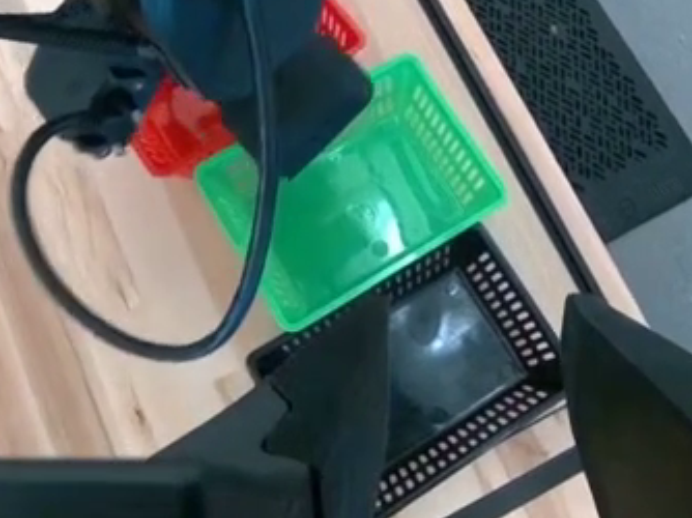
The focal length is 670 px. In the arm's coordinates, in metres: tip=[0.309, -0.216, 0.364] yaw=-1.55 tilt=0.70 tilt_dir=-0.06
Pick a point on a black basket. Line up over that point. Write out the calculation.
Black basket: at (436, 342)
Going straight down, the gripper lands at: (391, 417)
Offset right in the image ≈ 0.027 m
Offset up in the image ≈ 0.046 m
Image right, in the arm's axes = (cos(yaw), sin(yaw)) = (cos(-1.55), sin(-1.55)) = (0.021, -1.000)
Image up, in the arm's axes = (-sin(yaw), cos(yaw)) = (1.000, 0.021)
Move = offset right × image right + offset up × image up = 0.027 × (0.021, -1.000) + 0.046 × (1.000, 0.021) = (0.047, -0.026) m
Target = tip + move = (0.309, -0.216) + (0.047, -0.026) = (0.356, -0.242) m
Length of the move = √(0.047² + (-0.026)²) = 0.054 m
Lined up before the move (within 0.02 m)? 0.054 ≥ 0.02, so no
